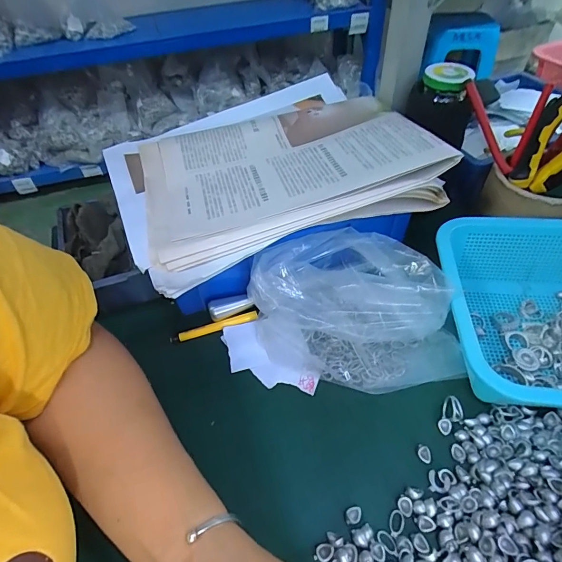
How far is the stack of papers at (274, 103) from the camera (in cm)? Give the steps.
Endpoints: (151, 283), (441, 184)
Physical size ≈ 31.8 cm
Apparent size = √((441 − 151)² + (283 − 184)²) = 306 px
Focal length ≈ 380 px
Distance from the camera = focal length × physical size / apparent size = 380 × 31.8 / 306 = 39.5 cm
